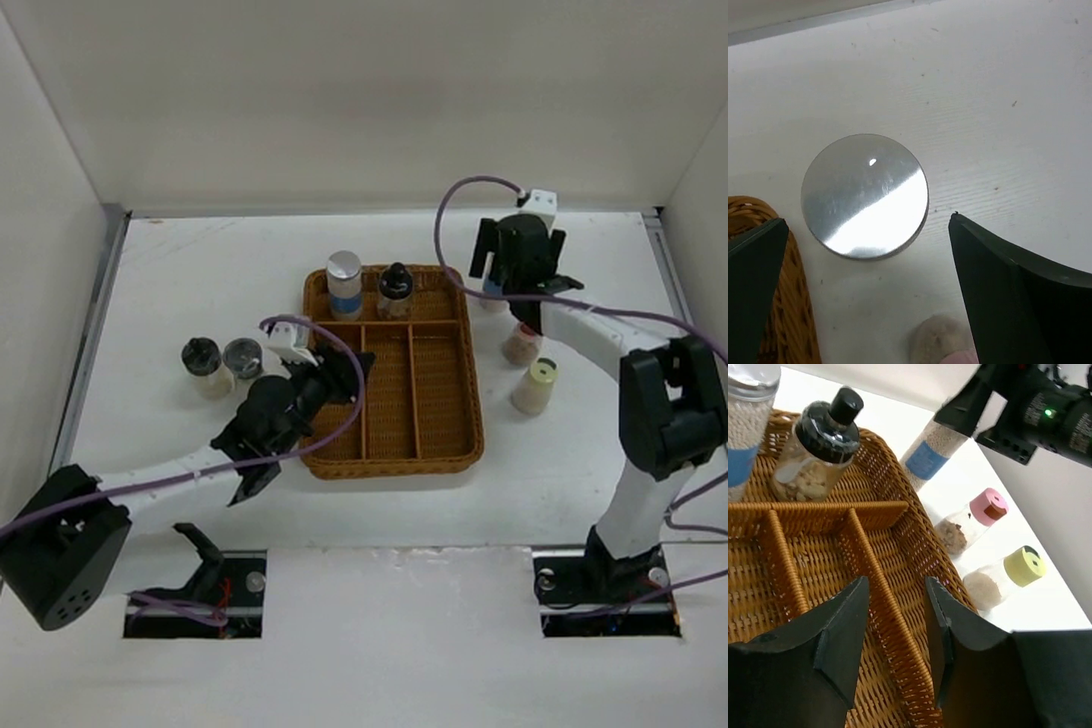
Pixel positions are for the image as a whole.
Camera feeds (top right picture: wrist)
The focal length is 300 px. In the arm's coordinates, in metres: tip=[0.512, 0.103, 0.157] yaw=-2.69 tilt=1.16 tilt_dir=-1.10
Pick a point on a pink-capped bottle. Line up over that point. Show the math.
Pink-capped bottle: at (944, 341)
Spot straight below the gripper: (867, 223)
Error right in the image ≈ 0.051 m
Error up in the image ≈ -0.081 m
Image right, in the arm's axes = (cos(yaw), sin(yaw)) = (cos(-2.69), sin(-2.69)) = (-0.900, -0.436)
Image up, in the arm's axes = (-sin(yaw), cos(yaw)) = (0.436, -0.900)
Move = error right × image right + error up × image up = 0.051 × (-0.900, -0.436) + (-0.081) × (0.436, -0.900) = (-0.081, 0.051) m
Target = tip + move = (0.512, 0.103) + (-0.081, 0.051) = (0.431, 0.154) m
Length of the move = √((-0.081)² + 0.051²) = 0.096 m
Lined up before moving (within 0.02 m)? 0.096 ≥ 0.02, so no
